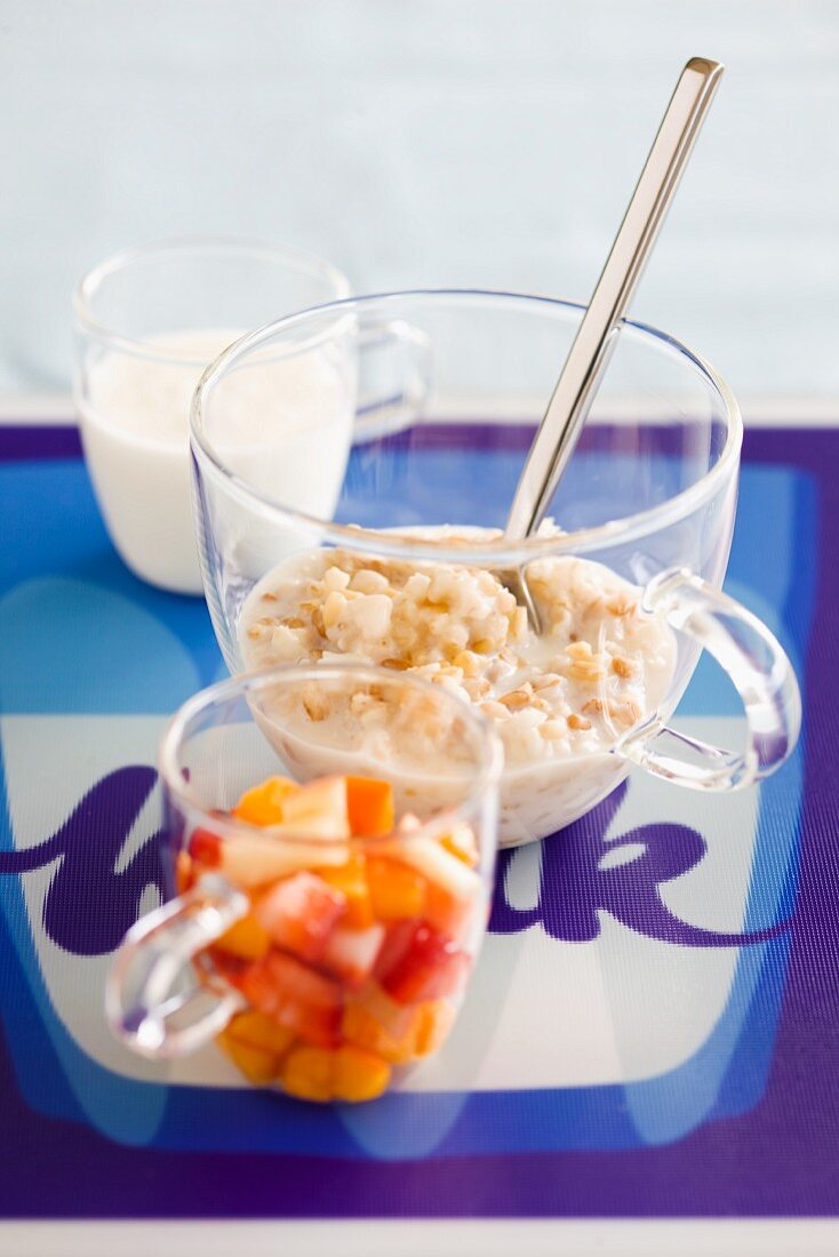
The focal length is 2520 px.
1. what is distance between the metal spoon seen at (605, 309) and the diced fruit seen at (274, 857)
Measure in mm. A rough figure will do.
About 162 mm
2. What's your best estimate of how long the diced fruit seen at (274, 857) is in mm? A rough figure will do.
About 23 mm
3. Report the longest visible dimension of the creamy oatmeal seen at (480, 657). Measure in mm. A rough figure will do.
About 88 mm
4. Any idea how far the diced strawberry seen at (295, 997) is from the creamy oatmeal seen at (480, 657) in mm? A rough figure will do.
About 101 mm
